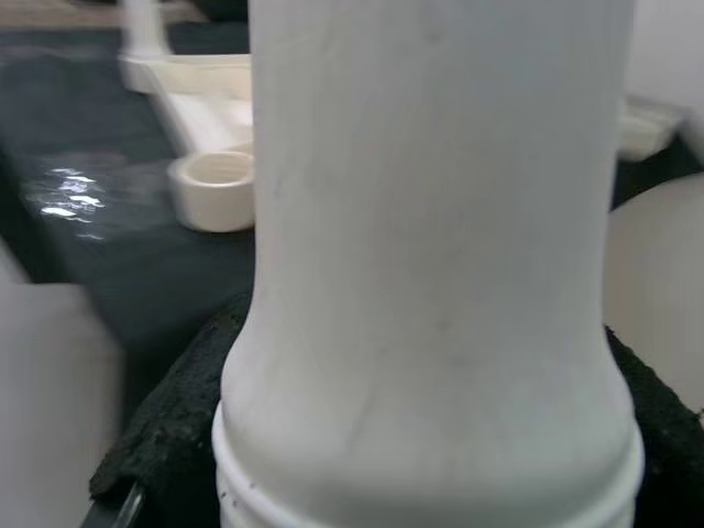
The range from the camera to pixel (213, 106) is 21.1 inches.
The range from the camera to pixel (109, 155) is 17.0 inches.
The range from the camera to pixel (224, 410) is 2.5 inches.
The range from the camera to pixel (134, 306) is 11.1 inches.
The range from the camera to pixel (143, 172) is 16.2 inches.
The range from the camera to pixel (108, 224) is 13.7 inches.
